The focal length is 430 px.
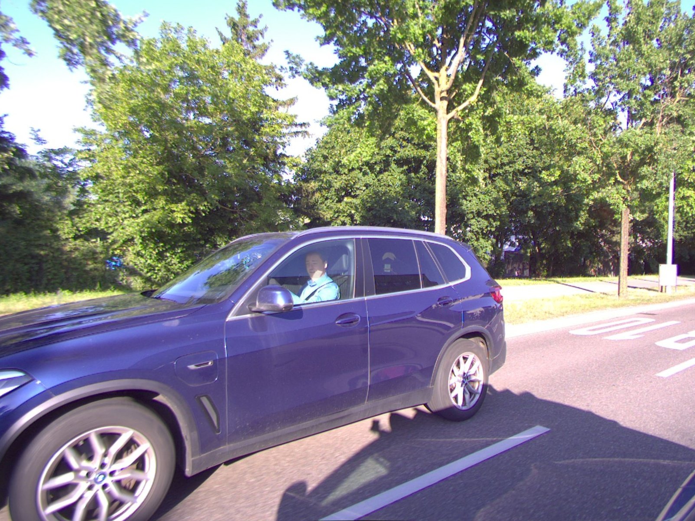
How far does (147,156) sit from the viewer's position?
1729cm

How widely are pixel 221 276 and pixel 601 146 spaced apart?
567 inches

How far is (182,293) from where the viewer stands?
3.52 metres

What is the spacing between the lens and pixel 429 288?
12.5 ft

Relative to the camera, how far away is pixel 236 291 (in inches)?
134

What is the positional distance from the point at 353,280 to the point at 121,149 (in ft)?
58.3

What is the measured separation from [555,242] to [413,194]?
17.9 metres

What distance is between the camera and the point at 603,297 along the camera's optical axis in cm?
1443

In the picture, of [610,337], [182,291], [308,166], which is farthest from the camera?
[308,166]

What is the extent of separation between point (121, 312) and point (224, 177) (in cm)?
1368

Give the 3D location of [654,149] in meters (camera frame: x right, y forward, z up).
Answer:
(9.93, 13.56, 3.47)

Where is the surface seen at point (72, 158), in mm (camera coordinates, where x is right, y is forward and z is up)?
(-11347, 18172, 4061)

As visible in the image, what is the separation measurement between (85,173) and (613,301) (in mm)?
18387

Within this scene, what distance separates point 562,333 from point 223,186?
539 inches

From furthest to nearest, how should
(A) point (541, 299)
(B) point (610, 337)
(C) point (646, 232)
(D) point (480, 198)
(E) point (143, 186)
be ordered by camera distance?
(C) point (646, 232), (D) point (480, 198), (E) point (143, 186), (A) point (541, 299), (B) point (610, 337)

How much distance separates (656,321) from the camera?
1022 cm

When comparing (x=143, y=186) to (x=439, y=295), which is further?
(x=143, y=186)

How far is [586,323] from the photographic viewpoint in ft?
32.0

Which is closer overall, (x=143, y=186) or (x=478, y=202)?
(x=143, y=186)

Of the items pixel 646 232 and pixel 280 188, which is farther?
pixel 646 232

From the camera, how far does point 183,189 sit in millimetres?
16472

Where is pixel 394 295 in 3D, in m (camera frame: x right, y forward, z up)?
(0.39, 3.57, -0.28)

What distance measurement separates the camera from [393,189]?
75.6ft
